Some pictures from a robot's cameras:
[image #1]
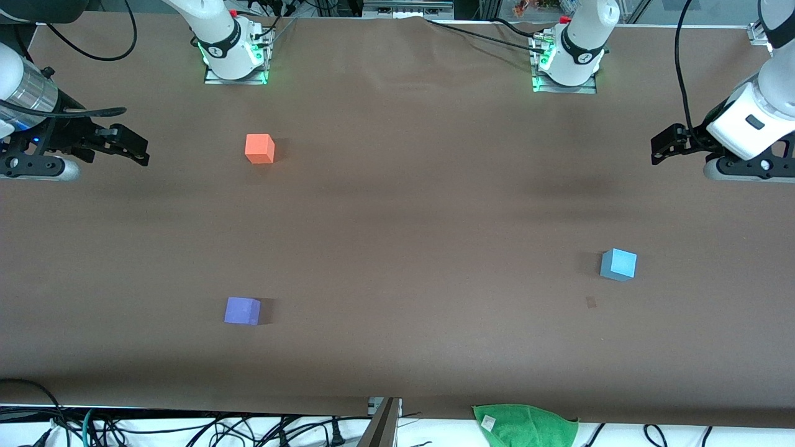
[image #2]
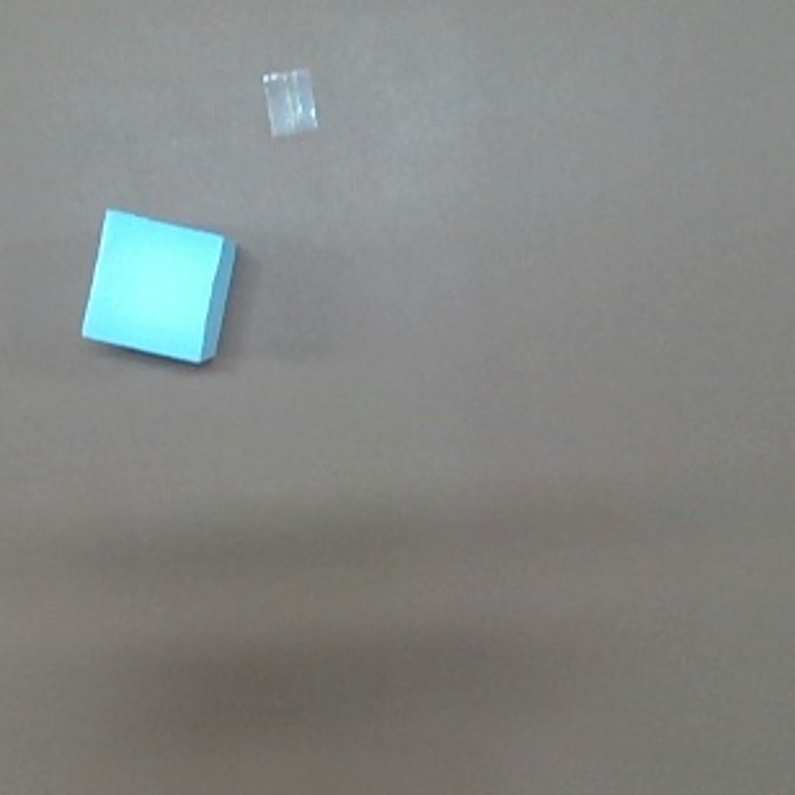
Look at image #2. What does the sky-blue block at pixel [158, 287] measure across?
About 6.5 centimeters.
